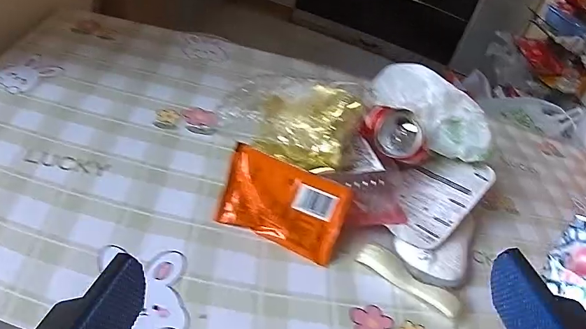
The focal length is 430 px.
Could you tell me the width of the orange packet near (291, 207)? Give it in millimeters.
73 millimeters
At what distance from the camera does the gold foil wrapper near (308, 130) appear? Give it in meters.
0.437 meters
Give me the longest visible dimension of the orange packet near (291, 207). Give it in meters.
0.117 meters
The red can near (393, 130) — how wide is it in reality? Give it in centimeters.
5.7 centimeters
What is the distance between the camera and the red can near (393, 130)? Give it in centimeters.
46.1 centimeters
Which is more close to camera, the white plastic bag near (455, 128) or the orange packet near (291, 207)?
the orange packet
